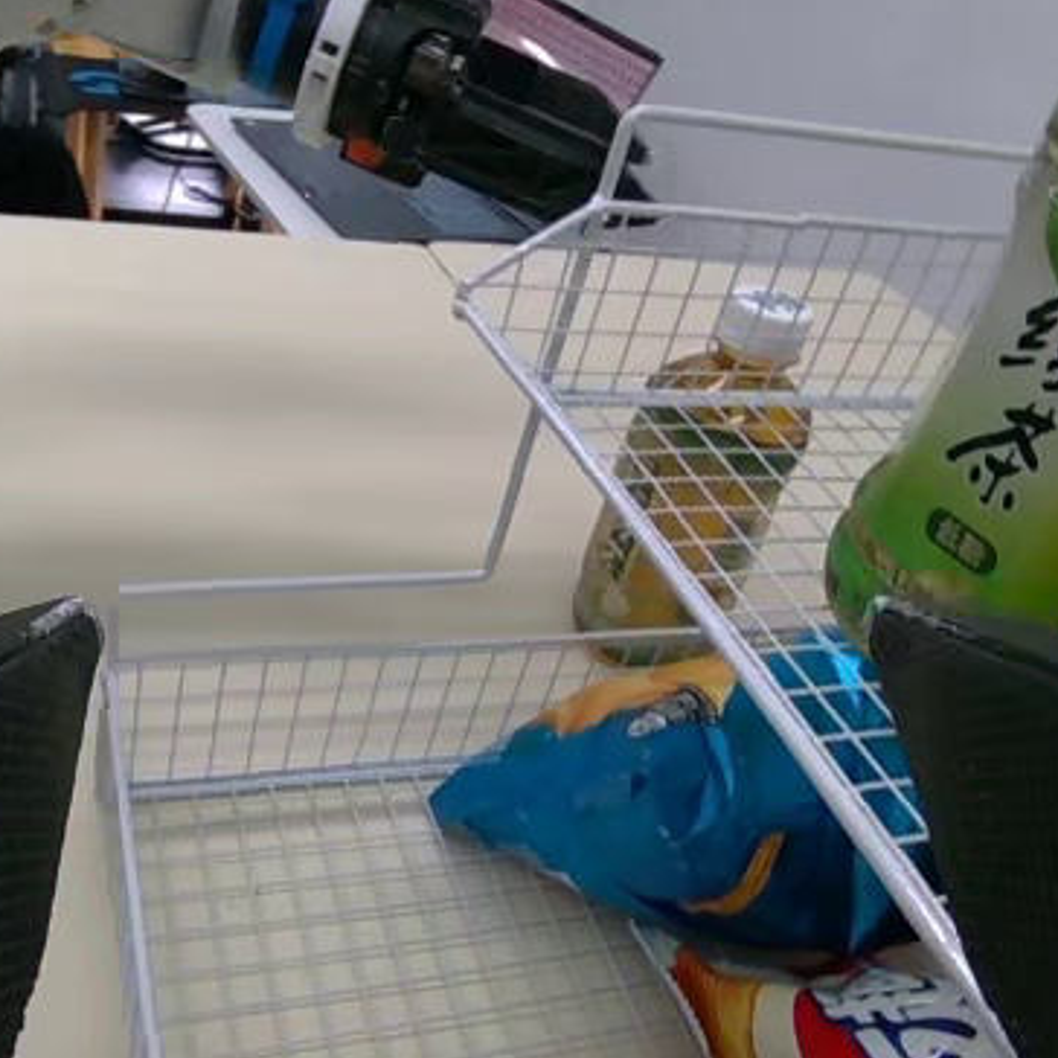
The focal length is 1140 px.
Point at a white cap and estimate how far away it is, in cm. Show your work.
Position in the image: (762, 321)
Endpoints: (723, 311), (806, 339)
Size in pixels = sqrt((806 - 723)**2 + (339 - 311)**2) = 88 px
True size ~ 2.8 cm
Depth = focal length * true size / size in pixels = 1140 * 2.8 / 88 = 36.3 cm
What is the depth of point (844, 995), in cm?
25.4
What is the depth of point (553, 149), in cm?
34.1
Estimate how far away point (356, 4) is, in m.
0.330
